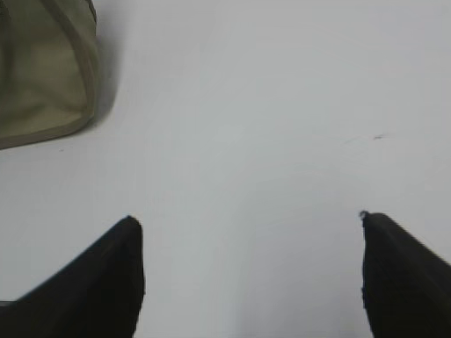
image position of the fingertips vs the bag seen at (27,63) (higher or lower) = lower
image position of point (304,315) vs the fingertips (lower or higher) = lower
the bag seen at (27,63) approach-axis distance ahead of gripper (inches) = 11.0
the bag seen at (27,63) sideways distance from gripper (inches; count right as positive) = -7.4
